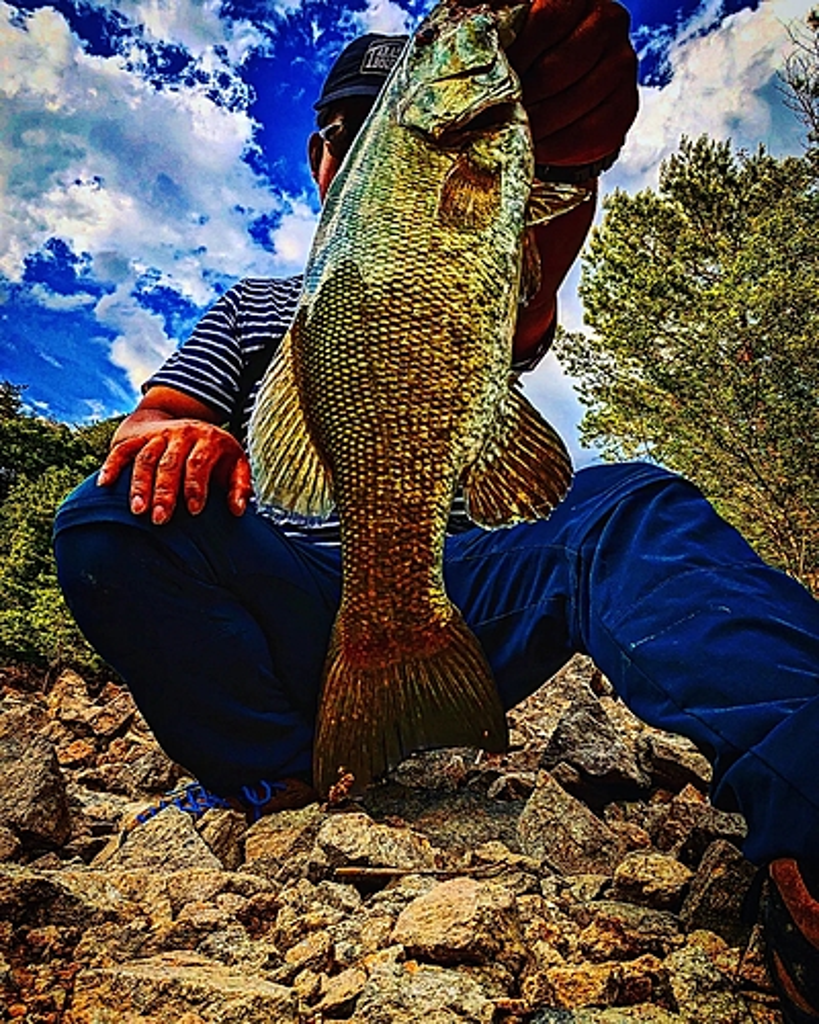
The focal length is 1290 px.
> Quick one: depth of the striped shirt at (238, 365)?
roughly 1.67 meters
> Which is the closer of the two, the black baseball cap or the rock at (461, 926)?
the rock
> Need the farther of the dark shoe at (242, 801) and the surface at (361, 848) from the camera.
the dark shoe at (242, 801)
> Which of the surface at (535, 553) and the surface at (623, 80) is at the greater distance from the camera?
the surface at (535, 553)
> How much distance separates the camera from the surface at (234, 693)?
roughly 1.54 meters
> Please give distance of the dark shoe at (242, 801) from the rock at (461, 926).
roughly 0.55 meters
